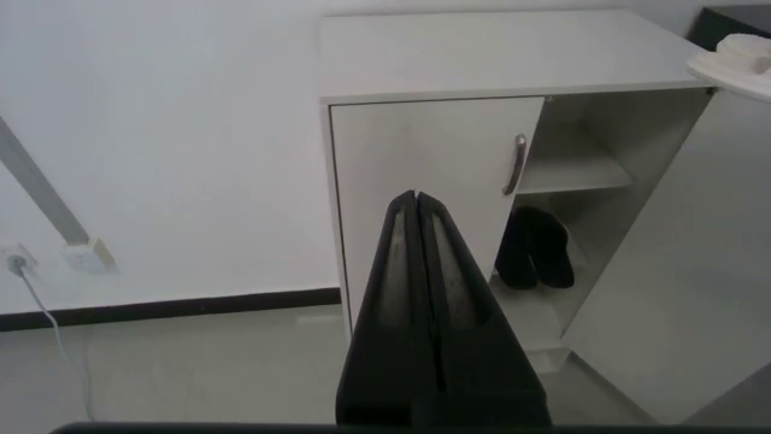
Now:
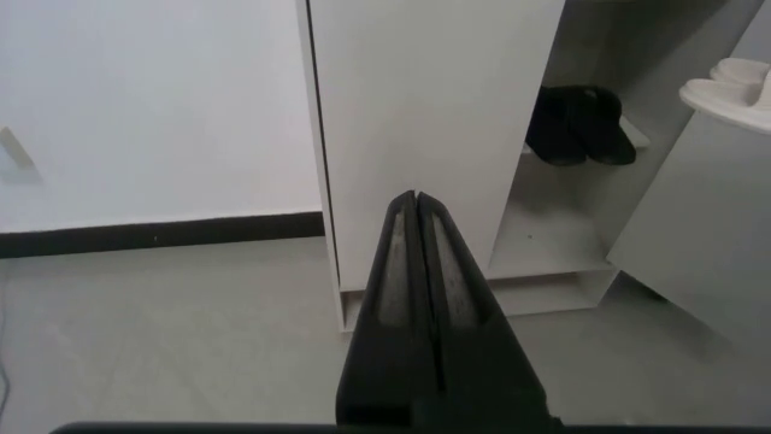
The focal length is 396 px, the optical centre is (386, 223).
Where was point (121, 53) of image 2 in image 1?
[191, 192]
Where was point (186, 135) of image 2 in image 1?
[234, 240]
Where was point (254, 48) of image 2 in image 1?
[291, 186]
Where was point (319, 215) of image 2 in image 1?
[336, 289]
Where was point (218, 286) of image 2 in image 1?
[256, 350]
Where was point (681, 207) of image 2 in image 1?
[607, 318]
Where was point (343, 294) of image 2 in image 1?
hidden
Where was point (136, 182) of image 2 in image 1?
[192, 271]
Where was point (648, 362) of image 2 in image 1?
[592, 416]
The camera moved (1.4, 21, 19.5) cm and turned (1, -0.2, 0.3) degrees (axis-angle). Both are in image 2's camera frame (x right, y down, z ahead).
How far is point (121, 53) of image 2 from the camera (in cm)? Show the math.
Match in image 1: (191, 192)
Lens distortion: small
With the camera's turn undone = (191, 192) rotated by (-1, 0.2, -0.3) degrees = (193, 200)
Parallax in y = 200 - 53 = 147 px
Pixels from centre = 200 - 223 = -23 px
Depth = (focal length · move down - pixels from centre · move ahead) / parallax = (396 · 21 - (-23) · 19.5) / 147 = (8316 - (-448.5)) / 147 = 8764.5 / 147 = 59.6 cm
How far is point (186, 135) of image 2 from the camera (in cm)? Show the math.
Match in image 1: (234, 240)
Lens distortion: small
With the camera's turn undone = (234, 240) rotated by (-1, 0.2, -0.3) degrees = (236, 248)
Parallax in y = 248 - 135 = 113 px
Pixels from centre = 248 - 223 = 25 px
Depth = (focal length · move down - pixels from centre · move ahead) / parallax = (396 · 21 - 25 · 19.5) / 113 = (8316 - 487.5) / 113 = 7828.5 / 113 = 69.3 cm
